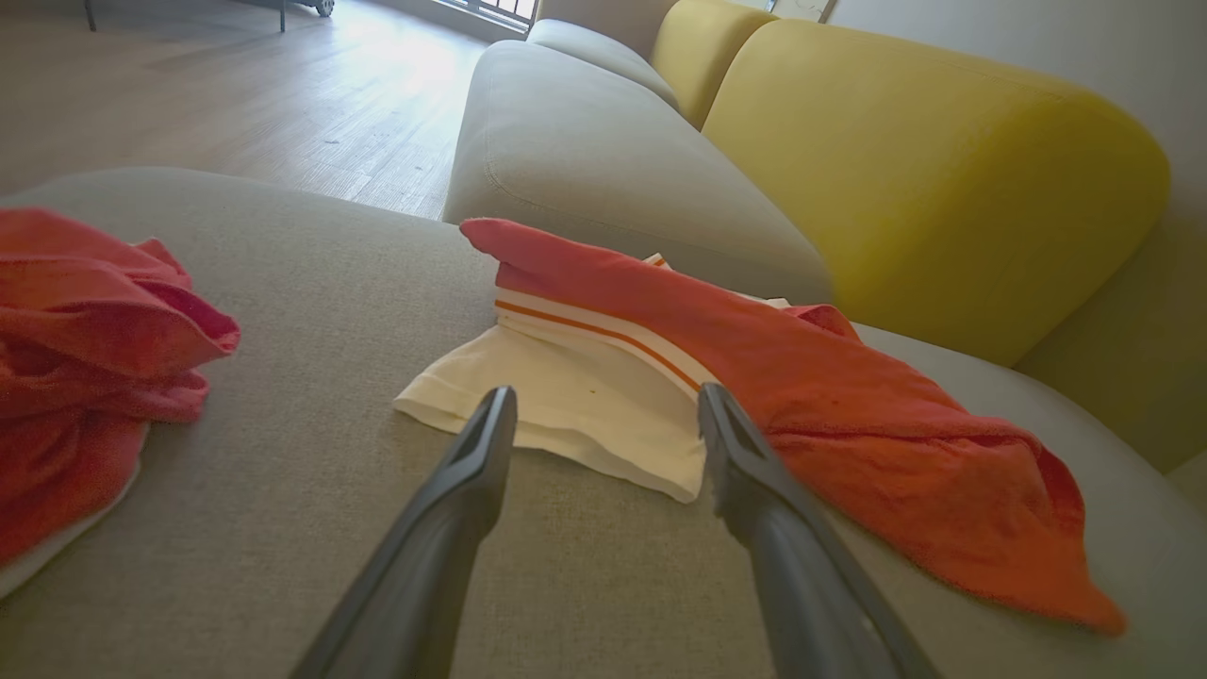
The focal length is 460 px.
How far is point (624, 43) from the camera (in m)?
2.05
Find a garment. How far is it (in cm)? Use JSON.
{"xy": [945, 477], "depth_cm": 22.1}
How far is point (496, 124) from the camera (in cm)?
66.4
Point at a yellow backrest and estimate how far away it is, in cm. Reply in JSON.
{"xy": [966, 177], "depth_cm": 57.3}
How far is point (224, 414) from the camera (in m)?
0.17
